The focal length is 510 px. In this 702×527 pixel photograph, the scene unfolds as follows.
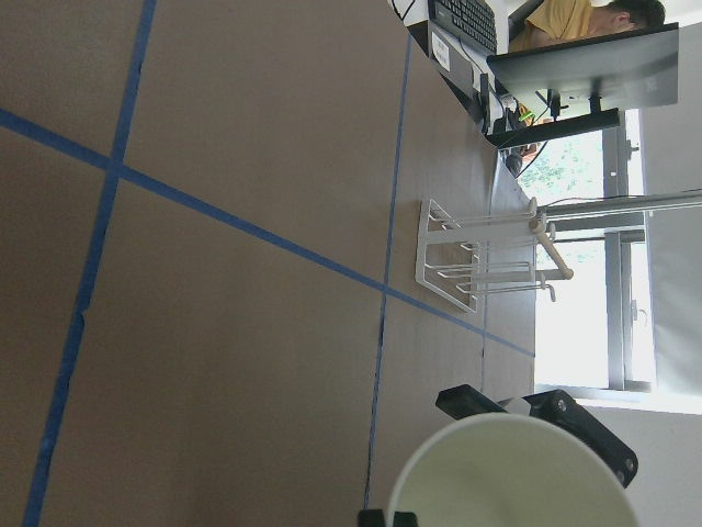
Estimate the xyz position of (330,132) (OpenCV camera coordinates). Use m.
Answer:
(-0.024, -0.154, 0.586)

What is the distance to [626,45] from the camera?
0.886m

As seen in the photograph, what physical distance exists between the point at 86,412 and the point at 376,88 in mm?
525

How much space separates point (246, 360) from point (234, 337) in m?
0.026

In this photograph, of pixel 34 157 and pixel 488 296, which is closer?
pixel 34 157

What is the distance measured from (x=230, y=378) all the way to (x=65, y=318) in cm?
15.4

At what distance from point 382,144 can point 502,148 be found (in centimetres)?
66.4

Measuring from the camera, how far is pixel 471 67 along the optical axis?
1113mm

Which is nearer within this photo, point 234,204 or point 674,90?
point 234,204

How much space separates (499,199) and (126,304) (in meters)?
0.922

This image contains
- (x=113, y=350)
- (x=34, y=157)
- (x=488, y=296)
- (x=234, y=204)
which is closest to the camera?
(x=34, y=157)

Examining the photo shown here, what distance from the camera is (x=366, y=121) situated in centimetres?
65.7

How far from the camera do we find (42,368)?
0.312 meters

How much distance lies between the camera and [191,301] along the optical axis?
409 mm

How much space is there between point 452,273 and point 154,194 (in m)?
0.592

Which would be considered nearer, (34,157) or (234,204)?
(34,157)

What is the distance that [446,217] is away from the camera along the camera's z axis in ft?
2.824

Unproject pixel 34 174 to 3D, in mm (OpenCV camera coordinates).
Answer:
(-196, -57, 314)

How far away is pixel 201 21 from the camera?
43.1 centimetres

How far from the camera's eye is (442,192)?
0.857m

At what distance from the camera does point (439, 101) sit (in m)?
0.860

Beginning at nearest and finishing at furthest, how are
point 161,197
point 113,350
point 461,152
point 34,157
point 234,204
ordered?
point 34,157, point 113,350, point 161,197, point 234,204, point 461,152

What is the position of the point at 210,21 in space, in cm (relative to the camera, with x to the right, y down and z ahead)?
(-12.2, -21.1, 43.9)
